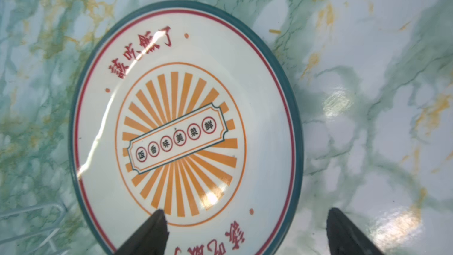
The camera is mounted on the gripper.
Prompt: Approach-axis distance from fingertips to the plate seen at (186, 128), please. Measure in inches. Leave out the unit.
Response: 2.9

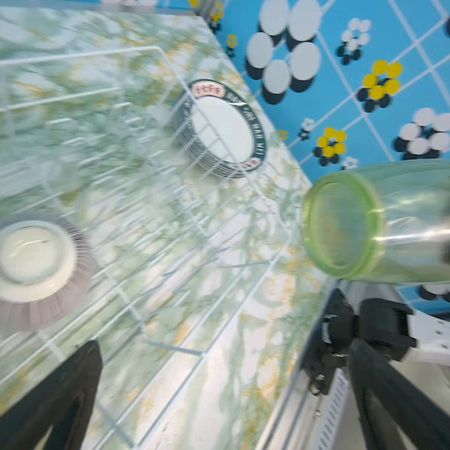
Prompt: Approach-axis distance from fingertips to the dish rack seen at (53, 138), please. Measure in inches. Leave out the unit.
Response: 11.5

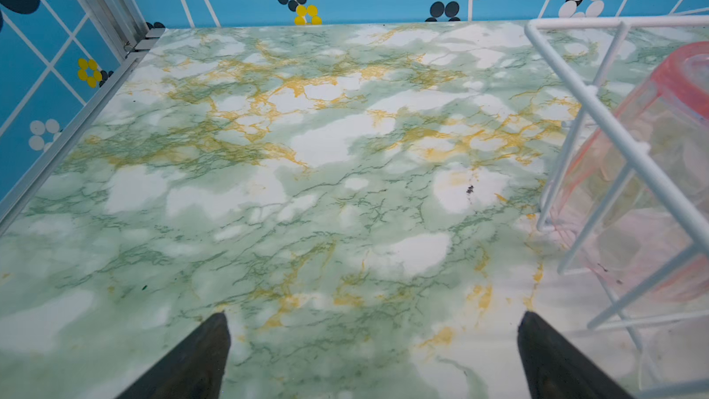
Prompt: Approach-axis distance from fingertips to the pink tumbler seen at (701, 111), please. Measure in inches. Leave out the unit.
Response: 1.5

